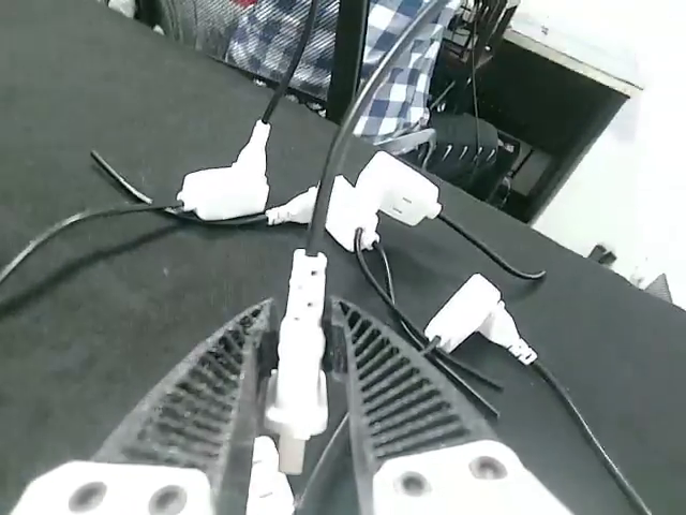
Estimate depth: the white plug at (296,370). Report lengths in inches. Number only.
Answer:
5
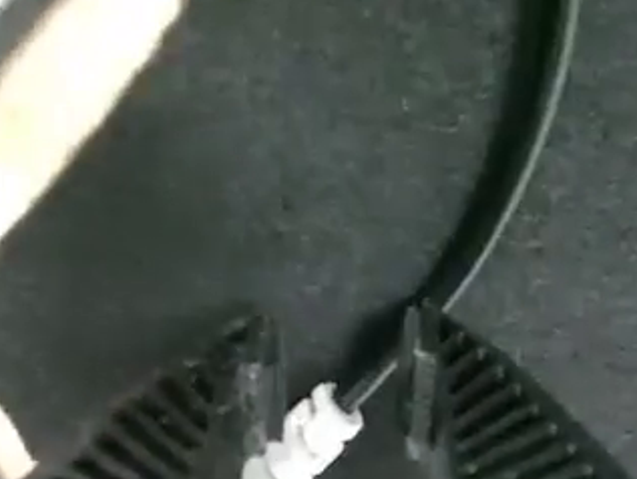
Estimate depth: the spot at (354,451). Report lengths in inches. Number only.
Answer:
6
